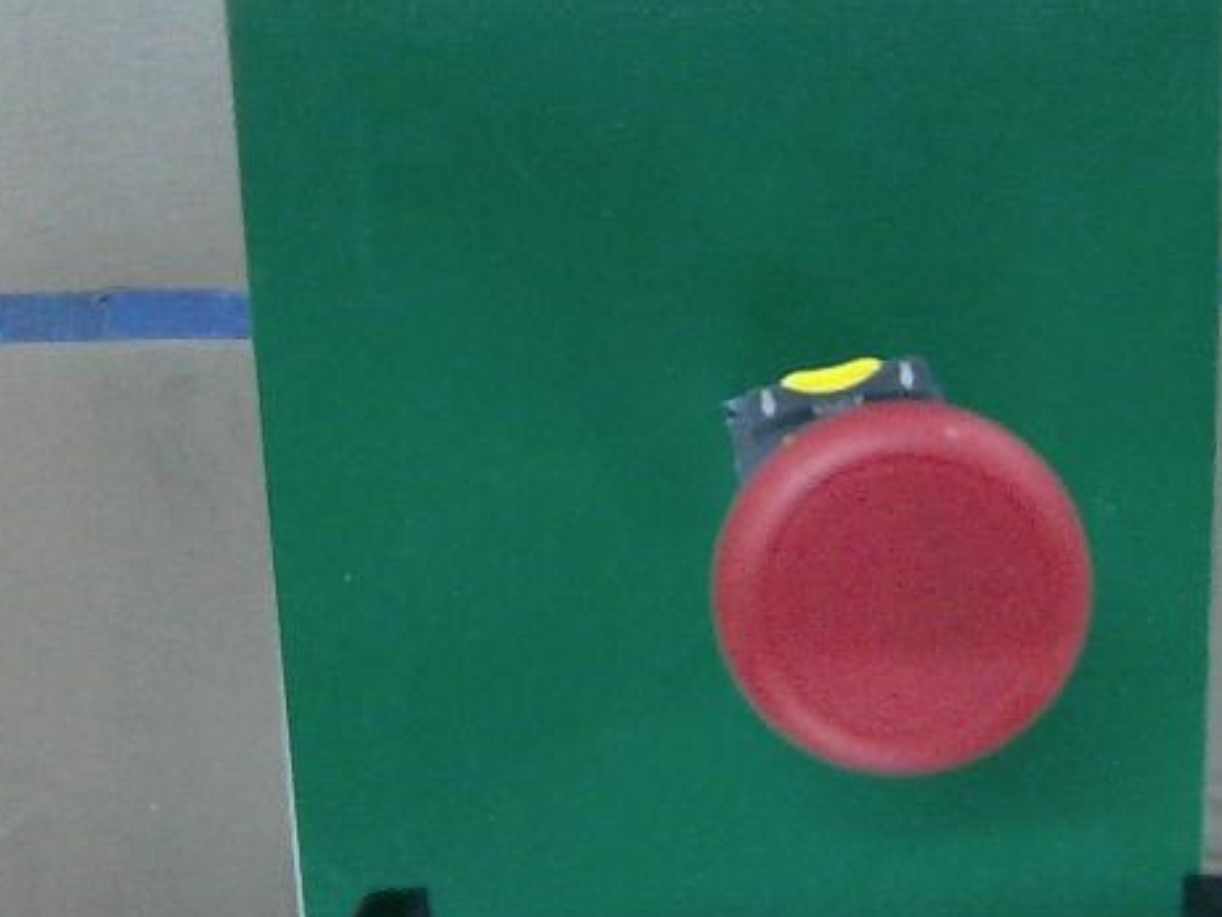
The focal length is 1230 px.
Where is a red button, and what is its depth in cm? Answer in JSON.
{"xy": [902, 594], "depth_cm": 15.2}
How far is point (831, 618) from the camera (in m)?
0.153
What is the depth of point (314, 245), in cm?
18.5
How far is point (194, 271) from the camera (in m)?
0.254
